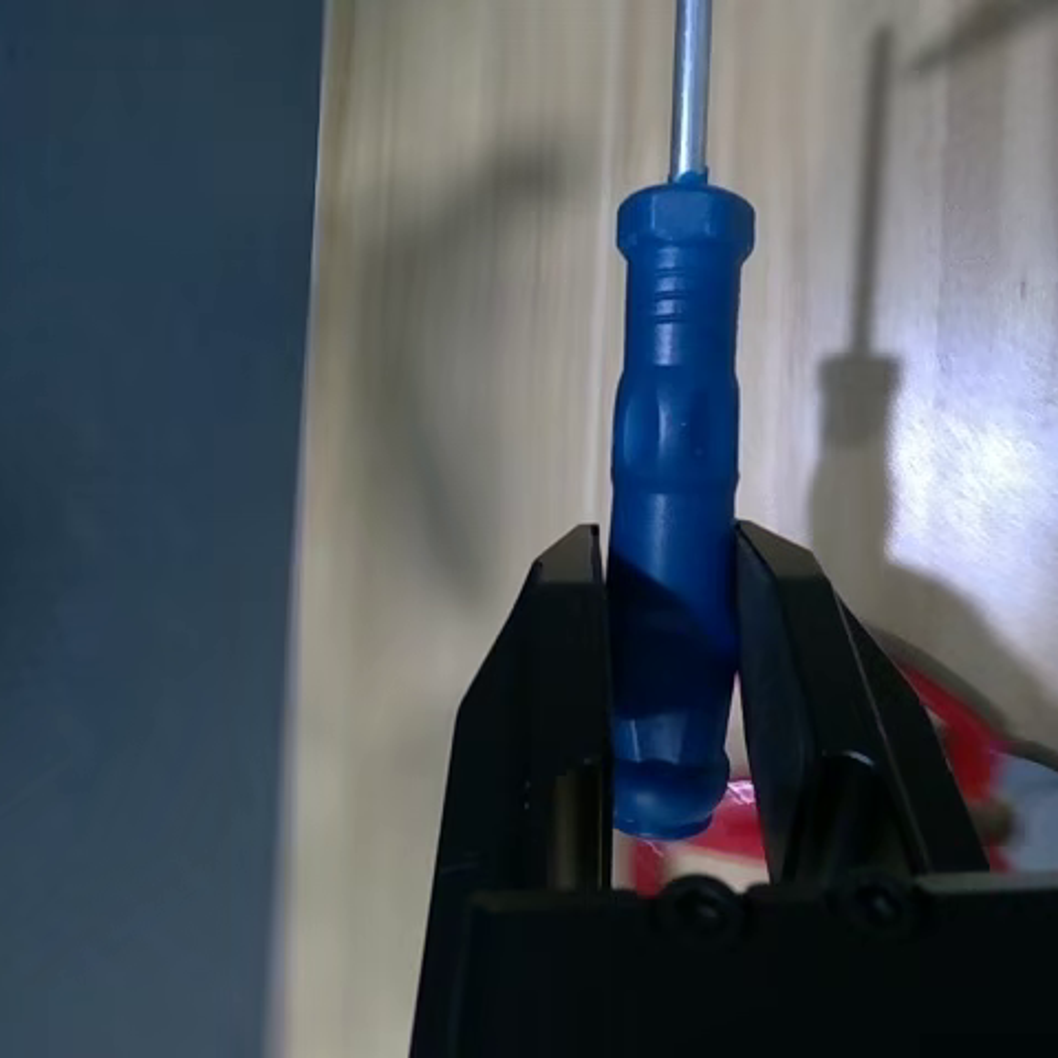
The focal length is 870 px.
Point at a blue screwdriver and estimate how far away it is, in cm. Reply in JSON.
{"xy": [673, 596], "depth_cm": 12.1}
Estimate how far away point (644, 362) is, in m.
0.121
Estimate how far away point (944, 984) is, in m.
0.056
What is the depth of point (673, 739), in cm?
12.0
